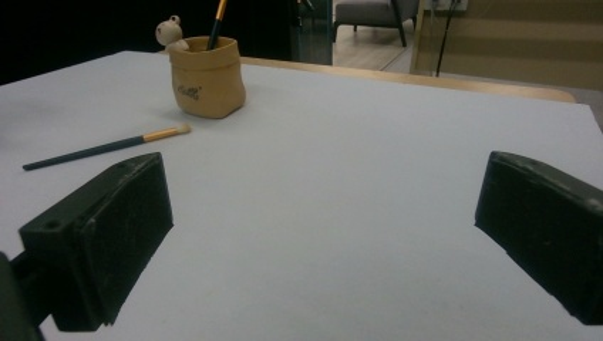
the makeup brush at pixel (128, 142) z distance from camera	0.32 m
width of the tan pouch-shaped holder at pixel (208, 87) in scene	0.08 m
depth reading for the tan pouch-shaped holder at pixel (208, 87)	0.34 m
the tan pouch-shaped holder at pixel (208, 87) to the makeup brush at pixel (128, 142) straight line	0.10 m
